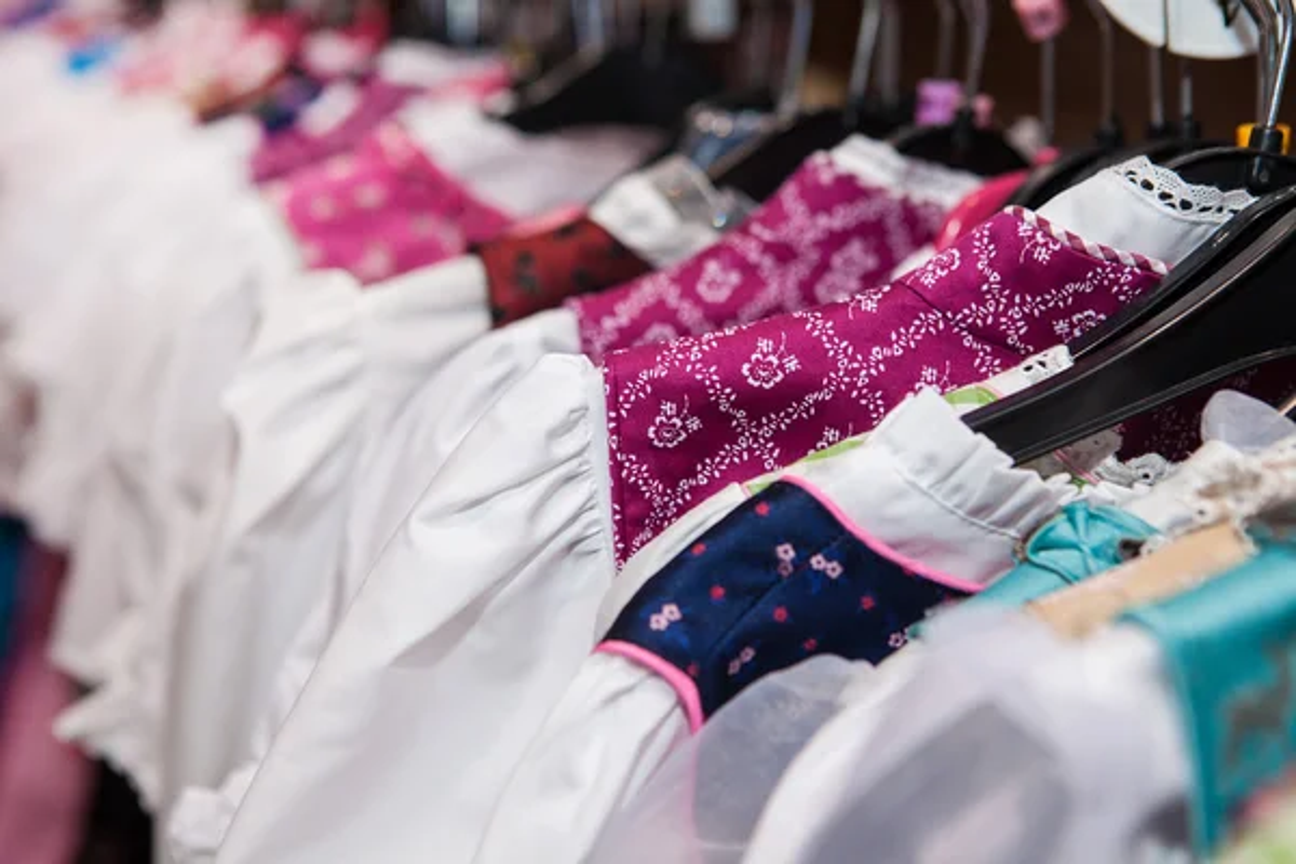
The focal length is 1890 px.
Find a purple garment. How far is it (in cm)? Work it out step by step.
Location: (843, 363)
Edges: (610, 459), (1158, 264)
Size in pixels = sqrt((1158 - 610)^2 + (459 - 264)^2) = 582 px
True size: about 12.0 cm
Depth = focal length * true size / size in pixels = 1890 * 12.0 / 582 = 39.0 cm
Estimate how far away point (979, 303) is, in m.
0.39
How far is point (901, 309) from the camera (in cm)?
39.3
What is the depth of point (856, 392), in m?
0.39
